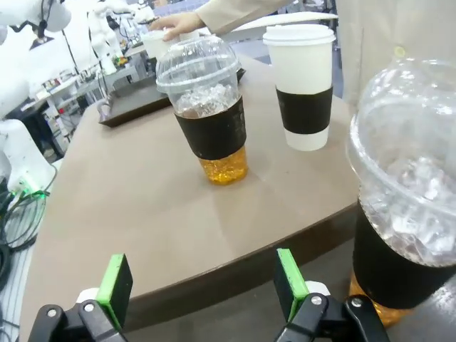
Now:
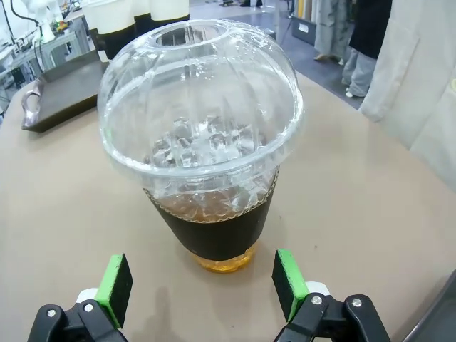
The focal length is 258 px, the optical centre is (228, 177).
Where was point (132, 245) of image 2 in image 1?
[169, 176]
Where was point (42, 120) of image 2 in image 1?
[113, 117]
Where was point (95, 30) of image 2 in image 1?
[154, 58]
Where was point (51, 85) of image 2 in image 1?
[118, 99]
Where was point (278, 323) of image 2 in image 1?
[251, 211]
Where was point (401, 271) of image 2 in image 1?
[354, 188]
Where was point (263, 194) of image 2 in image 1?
[223, 105]
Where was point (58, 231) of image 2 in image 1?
[121, 174]
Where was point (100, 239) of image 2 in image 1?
[149, 174]
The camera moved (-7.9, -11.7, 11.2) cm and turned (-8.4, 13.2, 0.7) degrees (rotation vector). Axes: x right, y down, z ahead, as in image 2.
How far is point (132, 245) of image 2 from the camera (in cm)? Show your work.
In image 1: (169, 176)
Lens distortion: too large to triangulate
Depth ≈ 22.5 cm
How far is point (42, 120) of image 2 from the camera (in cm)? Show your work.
In image 1: (113, 117)
Lens distortion: too large to triangulate
Depth ≈ 33.9 cm
